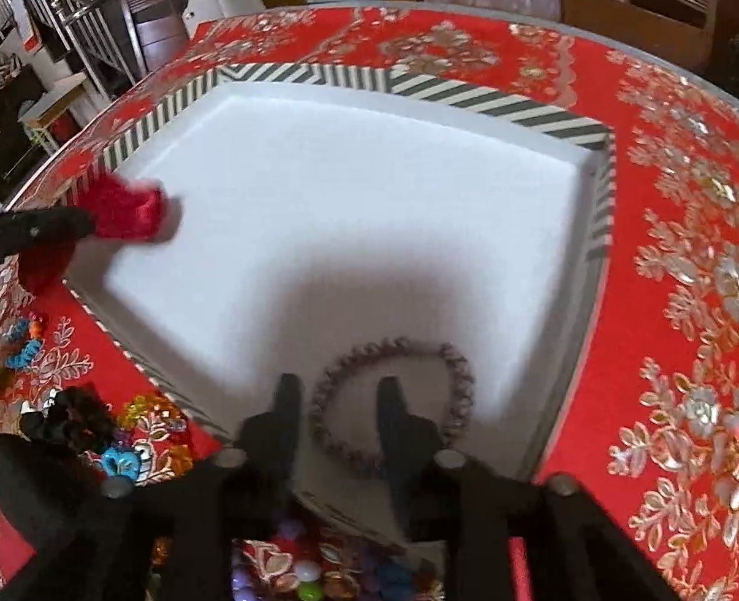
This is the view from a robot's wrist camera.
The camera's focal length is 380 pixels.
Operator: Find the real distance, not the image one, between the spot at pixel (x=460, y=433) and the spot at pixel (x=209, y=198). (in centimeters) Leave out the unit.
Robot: 20.2
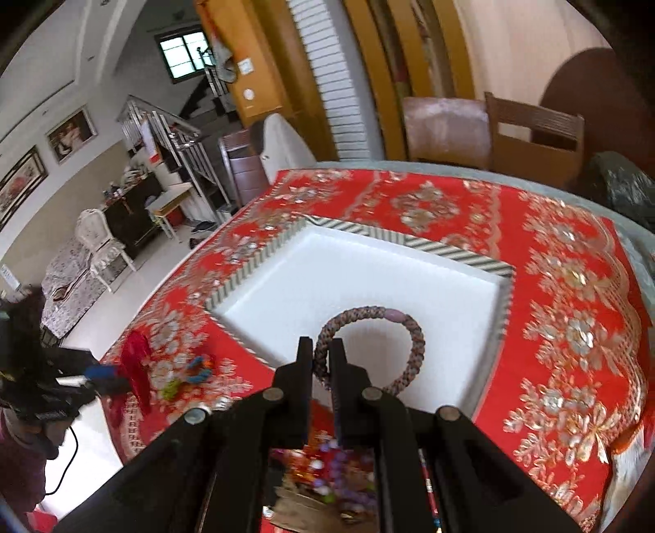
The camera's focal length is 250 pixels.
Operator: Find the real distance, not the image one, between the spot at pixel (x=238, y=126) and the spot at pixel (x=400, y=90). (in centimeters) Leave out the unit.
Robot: 306.3
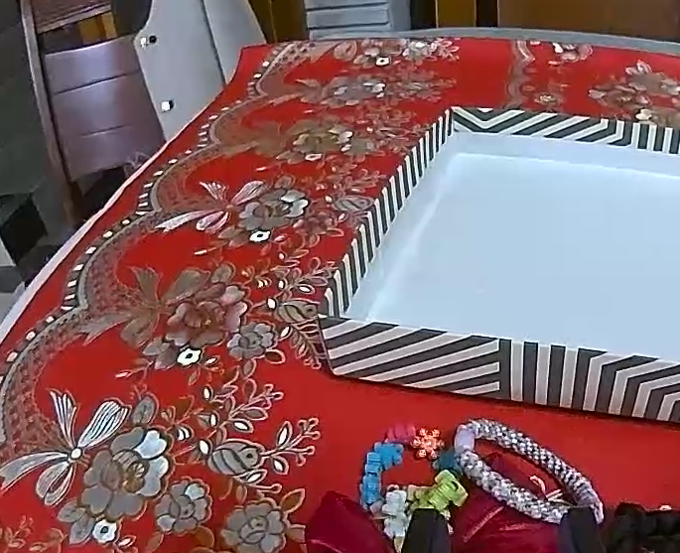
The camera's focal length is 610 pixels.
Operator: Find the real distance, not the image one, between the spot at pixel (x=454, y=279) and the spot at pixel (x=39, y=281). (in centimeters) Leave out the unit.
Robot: 30.1
